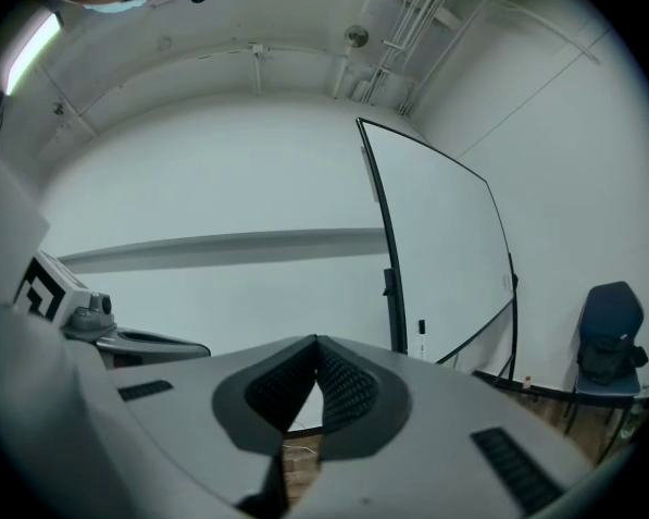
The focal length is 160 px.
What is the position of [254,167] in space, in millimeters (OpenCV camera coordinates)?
(-454, -603, 930)

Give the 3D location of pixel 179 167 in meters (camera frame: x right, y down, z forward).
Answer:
(-0.991, -0.628, 0.799)

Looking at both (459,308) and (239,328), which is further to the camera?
(239,328)

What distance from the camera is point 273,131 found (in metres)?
1.021

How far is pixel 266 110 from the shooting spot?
105.3cm

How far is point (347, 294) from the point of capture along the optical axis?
1083 mm

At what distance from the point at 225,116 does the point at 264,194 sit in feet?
2.962

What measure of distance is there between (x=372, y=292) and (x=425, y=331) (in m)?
0.726

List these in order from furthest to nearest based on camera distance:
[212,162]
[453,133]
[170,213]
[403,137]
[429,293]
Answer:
1. [453,133]
2. [212,162]
3. [170,213]
4. [403,137]
5. [429,293]

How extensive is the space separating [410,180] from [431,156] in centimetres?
30.3

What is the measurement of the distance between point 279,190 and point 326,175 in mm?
347

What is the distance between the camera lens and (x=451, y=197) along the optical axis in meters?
0.594

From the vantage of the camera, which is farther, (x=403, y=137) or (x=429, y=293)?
(x=403, y=137)

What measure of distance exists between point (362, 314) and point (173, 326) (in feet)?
4.041

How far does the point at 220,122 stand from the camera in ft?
3.053

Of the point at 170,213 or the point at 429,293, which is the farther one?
the point at 170,213

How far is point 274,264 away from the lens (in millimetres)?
989

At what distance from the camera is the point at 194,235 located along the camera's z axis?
2.512ft

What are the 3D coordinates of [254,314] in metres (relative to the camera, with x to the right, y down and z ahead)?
(-0.411, 0.333, 0.907)

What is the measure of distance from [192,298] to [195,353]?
3.203 ft

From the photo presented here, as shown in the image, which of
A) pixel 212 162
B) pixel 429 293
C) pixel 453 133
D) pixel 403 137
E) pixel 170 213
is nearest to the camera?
pixel 429 293

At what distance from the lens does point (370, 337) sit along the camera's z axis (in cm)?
106.9

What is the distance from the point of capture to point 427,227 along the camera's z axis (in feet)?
1.593
